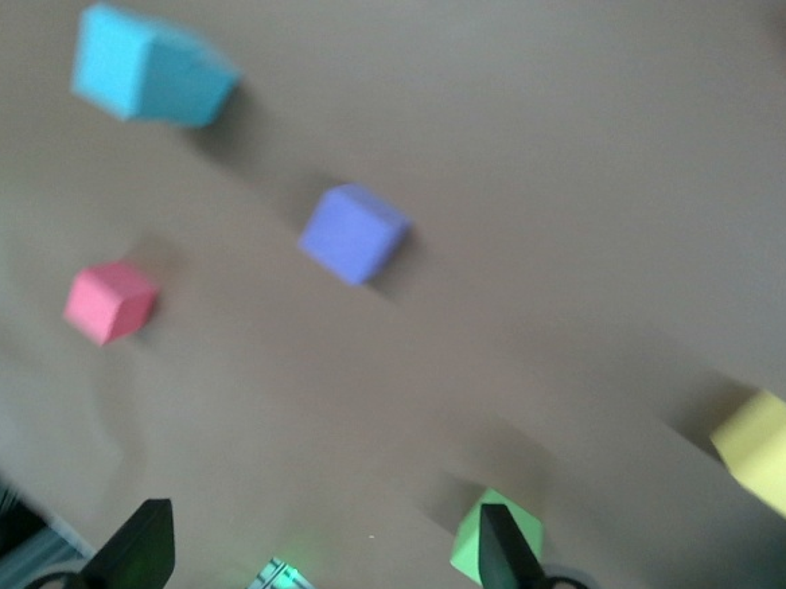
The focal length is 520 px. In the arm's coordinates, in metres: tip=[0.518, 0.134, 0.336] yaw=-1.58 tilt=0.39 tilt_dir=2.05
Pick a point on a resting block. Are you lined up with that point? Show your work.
Resting block: at (354, 229)
Spot straight below the gripper: (480, 286)
Error right in the image: about -0.098 m
Error up in the image: about 0.054 m
Image right, in the arm's axes = (cos(yaw), sin(yaw)) = (cos(-1.58), sin(-1.58)) = (-0.009, -1.000)
Image up, in the arm's axes = (-sin(yaw), cos(yaw)) = (1.000, -0.009)
Move = error right * image right + error up * image up = -0.098 * (-0.009, -1.000) + 0.054 * (1.000, -0.009) = (0.055, 0.098) m
New position = tip + move = (0.518, 0.134) + (0.055, 0.098) = (0.573, 0.232) m
Distance to move = sqrt(0.055^2 + 0.098^2) = 0.112 m
Lined up (within 0.02 m)? 0.112 >= 0.02, so no
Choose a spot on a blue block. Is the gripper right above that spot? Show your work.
Blue block: at (141, 67)
Spot straight below the gripper: (480, 286)
Error right in the image: about -0.251 m
Error up in the image: about 0.179 m
Image right, in the arm's axes = (cos(yaw), sin(yaw)) = (cos(-1.58), sin(-1.58)) = (-0.009, -1.000)
Image up, in the arm's axes = (-sin(yaw), cos(yaw)) = (1.000, -0.009)
Move = error right * image right + error up * image up = -0.251 * (-0.009, -1.000) + 0.179 * (1.000, -0.009) = (0.181, 0.249) m
New position = tip + move = (0.518, 0.134) + (0.181, 0.249) = (0.699, 0.383) m
Distance to move = sqrt(0.181^2 + 0.249^2) = 0.308 m
Lined up (within 0.02 m)? 0.308 >= 0.02, so no
